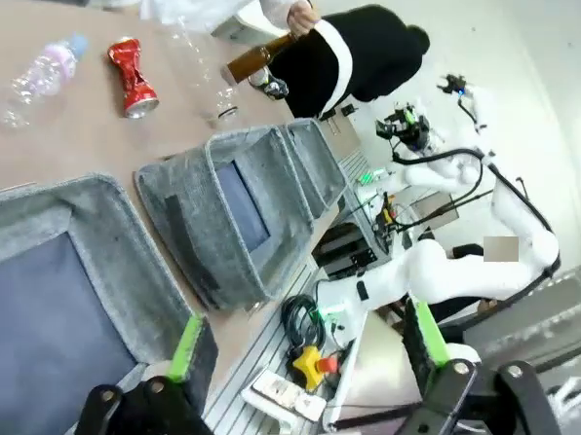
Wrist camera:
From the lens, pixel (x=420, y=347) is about 12 cm away.
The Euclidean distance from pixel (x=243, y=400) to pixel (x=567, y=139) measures 330 cm.
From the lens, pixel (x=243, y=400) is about 62 cm away.
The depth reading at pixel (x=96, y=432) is 7 cm.
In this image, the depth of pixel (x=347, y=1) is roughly 264 cm.
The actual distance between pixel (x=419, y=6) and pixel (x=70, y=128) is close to 302 cm.
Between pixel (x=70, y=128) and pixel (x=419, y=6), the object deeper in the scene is pixel (x=419, y=6).
